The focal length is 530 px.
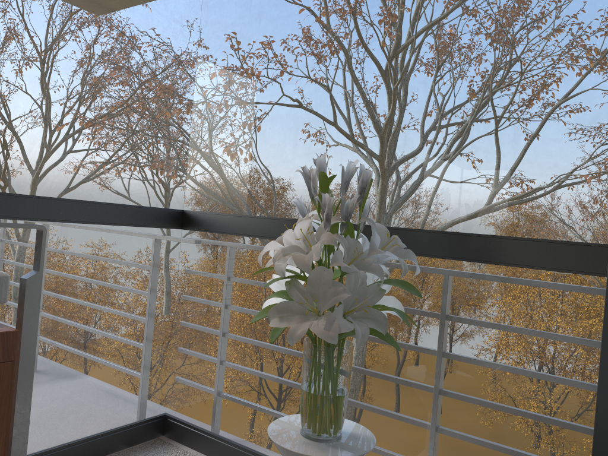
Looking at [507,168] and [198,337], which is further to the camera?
[198,337]

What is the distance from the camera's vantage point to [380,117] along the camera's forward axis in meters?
4.16

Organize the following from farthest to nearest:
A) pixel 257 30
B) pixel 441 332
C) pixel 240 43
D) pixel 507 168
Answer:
pixel 240 43, pixel 441 332, pixel 257 30, pixel 507 168

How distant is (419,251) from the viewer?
1818 mm

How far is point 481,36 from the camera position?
380 cm

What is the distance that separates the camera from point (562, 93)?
3.41 metres

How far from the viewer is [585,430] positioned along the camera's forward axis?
13.9 feet

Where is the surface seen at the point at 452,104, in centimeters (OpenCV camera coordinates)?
(108, -86, 384)

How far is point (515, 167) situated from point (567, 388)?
40462mm

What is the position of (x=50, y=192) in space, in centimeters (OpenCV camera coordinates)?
(-204, -24, 424)

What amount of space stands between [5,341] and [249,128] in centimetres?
987

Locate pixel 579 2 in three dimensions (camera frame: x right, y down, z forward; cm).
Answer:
(180, -144, 345)

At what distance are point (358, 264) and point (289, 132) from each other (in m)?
3.33

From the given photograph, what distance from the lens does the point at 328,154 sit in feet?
14.6

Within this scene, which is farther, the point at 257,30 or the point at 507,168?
the point at 257,30

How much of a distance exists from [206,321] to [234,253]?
148 feet

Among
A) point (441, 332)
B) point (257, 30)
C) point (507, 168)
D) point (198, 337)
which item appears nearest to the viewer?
point (507, 168)

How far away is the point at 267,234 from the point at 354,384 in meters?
12.2

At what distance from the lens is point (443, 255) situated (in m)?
1.77

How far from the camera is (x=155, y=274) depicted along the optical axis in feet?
24.0

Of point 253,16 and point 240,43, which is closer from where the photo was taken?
point 253,16

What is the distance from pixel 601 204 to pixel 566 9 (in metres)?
12.7

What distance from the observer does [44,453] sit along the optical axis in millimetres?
2034
